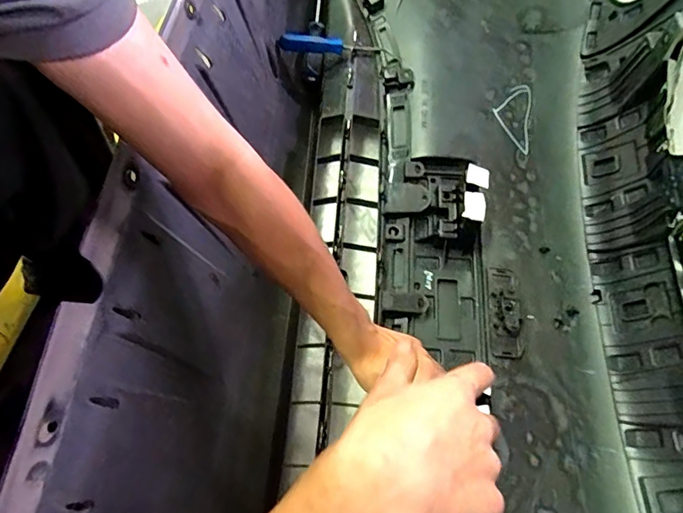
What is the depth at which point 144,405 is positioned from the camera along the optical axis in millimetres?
435

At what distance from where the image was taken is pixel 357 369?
550 mm

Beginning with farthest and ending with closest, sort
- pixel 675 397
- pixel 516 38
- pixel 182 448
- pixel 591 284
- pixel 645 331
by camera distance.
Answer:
pixel 516 38 > pixel 591 284 > pixel 645 331 > pixel 675 397 > pixel 182 448

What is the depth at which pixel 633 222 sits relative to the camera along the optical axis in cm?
67.9

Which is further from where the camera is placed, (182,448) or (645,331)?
(645,331)

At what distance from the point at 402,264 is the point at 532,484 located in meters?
0.32

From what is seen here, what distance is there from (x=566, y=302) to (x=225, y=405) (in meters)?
0.49

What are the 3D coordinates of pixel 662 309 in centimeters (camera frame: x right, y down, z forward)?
(41.0, 6.8, 62.4)

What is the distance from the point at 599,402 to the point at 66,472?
593mm

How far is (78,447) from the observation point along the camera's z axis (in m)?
0.37

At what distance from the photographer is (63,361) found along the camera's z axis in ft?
1.17

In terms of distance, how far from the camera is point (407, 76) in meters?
0.82

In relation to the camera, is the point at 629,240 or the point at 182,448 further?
the point at 629,240

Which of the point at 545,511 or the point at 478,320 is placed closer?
the point at 545,511

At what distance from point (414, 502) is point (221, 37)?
1.757 feet

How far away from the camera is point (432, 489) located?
0.867 ft

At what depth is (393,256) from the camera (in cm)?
72.4

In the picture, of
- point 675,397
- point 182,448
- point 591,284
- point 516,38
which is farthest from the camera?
point 516,38

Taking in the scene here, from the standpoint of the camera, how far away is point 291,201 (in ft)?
1.49

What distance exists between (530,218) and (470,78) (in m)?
0.26

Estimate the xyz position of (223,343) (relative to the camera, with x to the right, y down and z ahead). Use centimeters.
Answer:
(-13.9, 10.2, 57.5)

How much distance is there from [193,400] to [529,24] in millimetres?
800

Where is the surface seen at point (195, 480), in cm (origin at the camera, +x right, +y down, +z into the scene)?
(-15.1, 23.1, 50.5)
